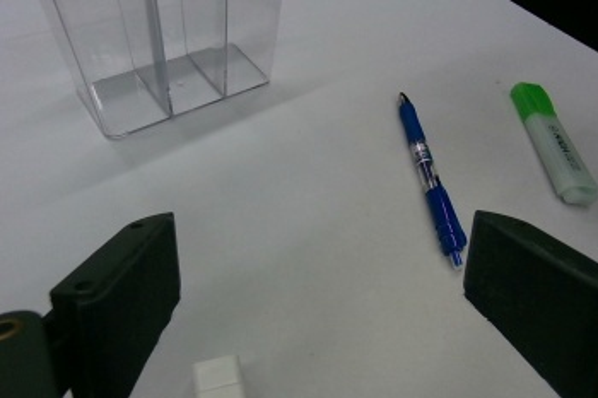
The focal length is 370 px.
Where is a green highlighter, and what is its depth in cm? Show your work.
Position in the image: (556, 144)
Edge pixels: (536, 152), (568, 136)
Size in pixels = sqrt((568 - 536)^2 + (152 - 136)^2) = 36 px
True size ≈ 2.6 cm
Distance from the camera = focal length * true size / size in pixels = 370 * 2.6 / 36 = 26.7 cm
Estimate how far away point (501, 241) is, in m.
0.084
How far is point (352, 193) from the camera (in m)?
0.239
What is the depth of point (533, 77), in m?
0.351
